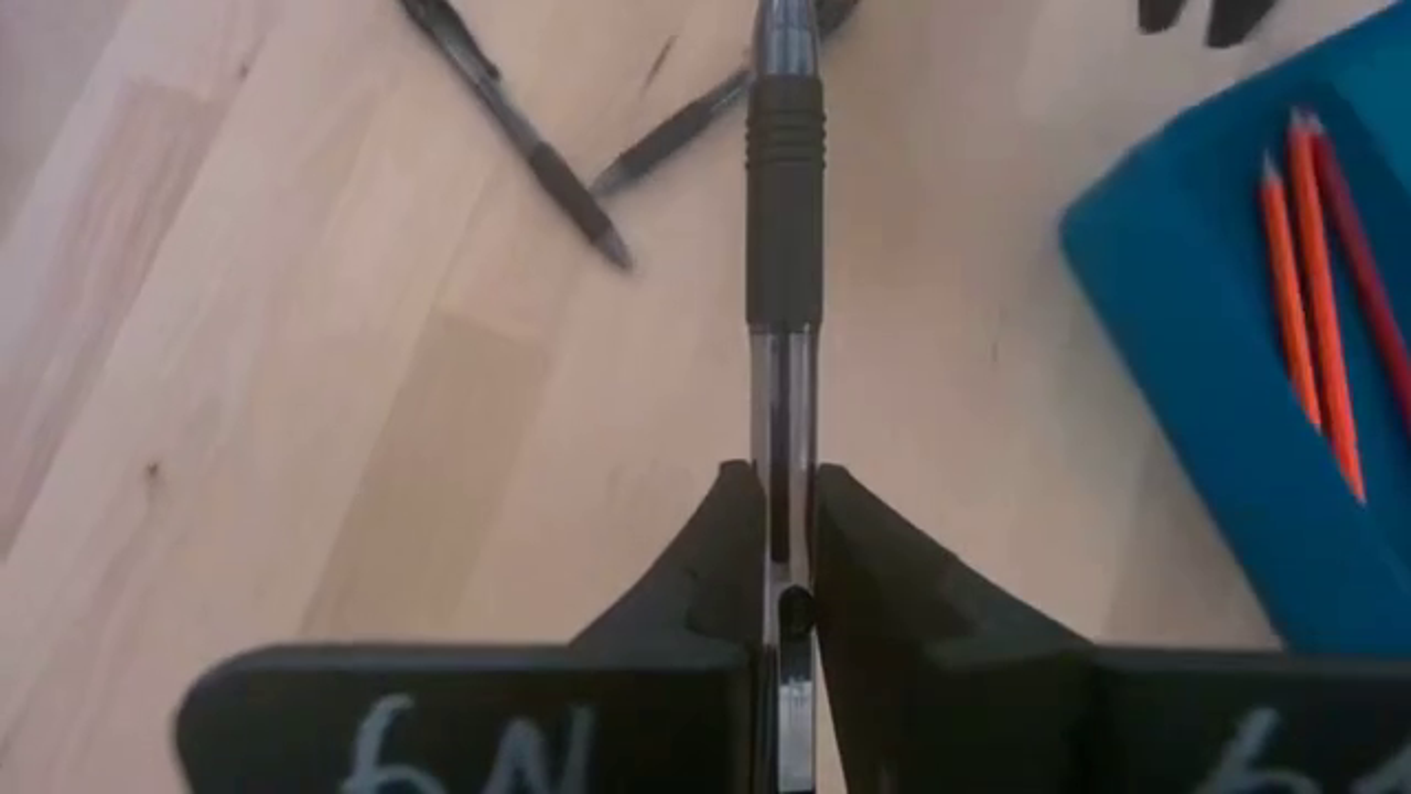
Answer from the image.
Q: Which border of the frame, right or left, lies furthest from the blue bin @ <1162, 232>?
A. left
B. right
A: A
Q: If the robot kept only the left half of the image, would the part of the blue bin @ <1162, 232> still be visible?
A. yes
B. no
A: B
